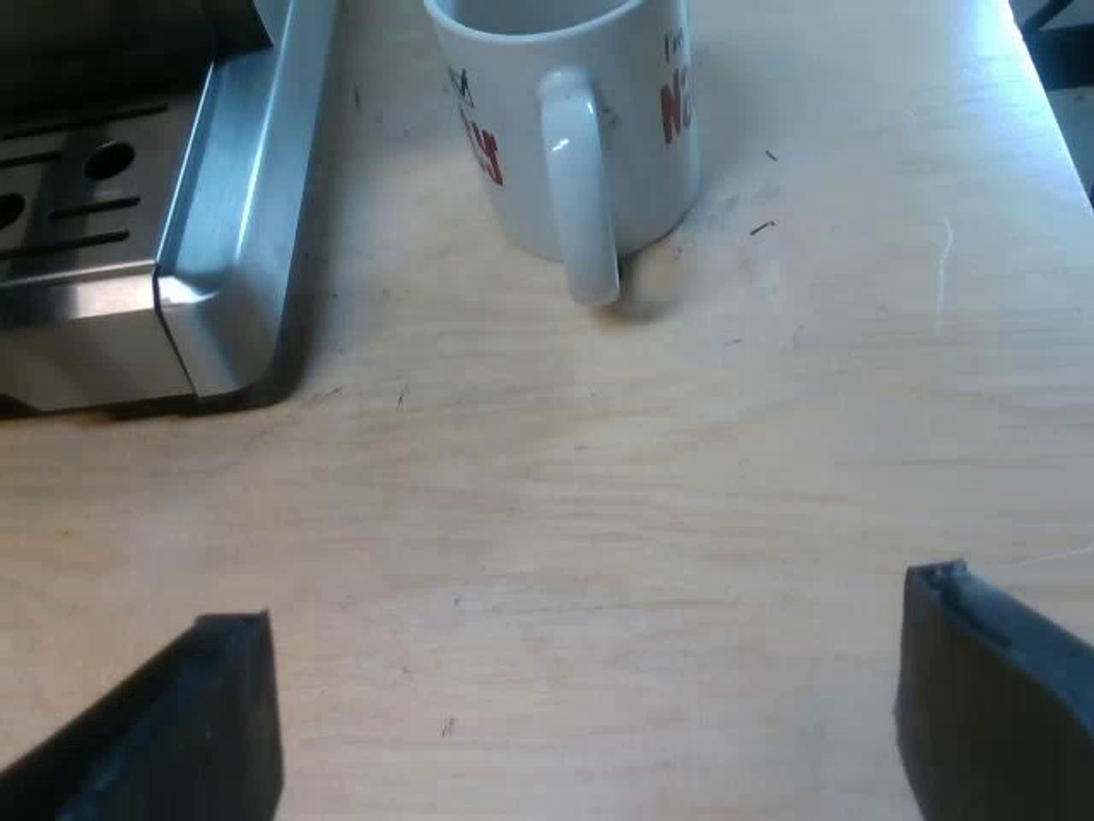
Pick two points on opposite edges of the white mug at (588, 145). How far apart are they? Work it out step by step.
Physical size: about 7.6 cm
Opposite edges: (476, 155), (696, 137)
Apparent size = sqrt((696 - 476)^2 + (155 - 137)^2) = 221 px
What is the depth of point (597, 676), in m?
0.290
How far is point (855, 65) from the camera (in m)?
0.413
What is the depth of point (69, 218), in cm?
35.2
